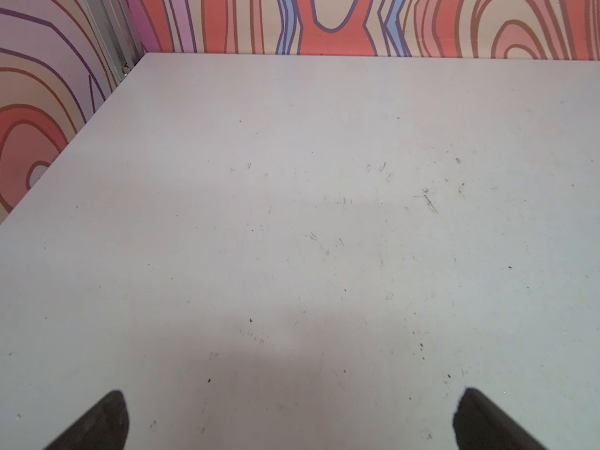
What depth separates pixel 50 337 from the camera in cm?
17.9

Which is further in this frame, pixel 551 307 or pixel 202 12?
pixel 202 12

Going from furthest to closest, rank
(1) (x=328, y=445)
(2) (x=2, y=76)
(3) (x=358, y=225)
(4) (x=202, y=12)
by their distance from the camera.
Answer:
(4) (x=202, y=12) > (2) (x=2, y=76) > (3) (x=358, y=225) > (1) (x=328, y=445)

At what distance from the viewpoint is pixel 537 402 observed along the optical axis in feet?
0.515

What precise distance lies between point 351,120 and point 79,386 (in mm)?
264

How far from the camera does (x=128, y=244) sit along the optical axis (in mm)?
218

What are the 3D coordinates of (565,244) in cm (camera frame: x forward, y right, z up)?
(21.1, 16.4, -1.1)

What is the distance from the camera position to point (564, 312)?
0.184m

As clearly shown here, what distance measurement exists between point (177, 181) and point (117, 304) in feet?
0.326

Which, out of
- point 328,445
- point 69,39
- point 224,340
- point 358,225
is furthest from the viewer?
point 69,39

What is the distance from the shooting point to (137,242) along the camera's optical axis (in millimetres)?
219

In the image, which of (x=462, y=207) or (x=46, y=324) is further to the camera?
(x=462, y=207)

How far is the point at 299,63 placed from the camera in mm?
365

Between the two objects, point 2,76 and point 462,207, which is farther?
point 2,76

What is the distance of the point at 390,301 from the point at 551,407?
8.2 cm

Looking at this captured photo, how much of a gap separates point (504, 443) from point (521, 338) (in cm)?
12.3

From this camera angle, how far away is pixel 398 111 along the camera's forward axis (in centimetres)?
30.4

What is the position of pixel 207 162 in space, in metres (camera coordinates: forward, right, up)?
(0.267, -0.076, 0.048)

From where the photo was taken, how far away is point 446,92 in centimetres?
32.1

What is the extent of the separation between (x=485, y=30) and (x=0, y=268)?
0.492m

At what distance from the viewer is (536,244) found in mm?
211

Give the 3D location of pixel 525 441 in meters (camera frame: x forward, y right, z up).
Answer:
(0.144, 0.096, -0.086)
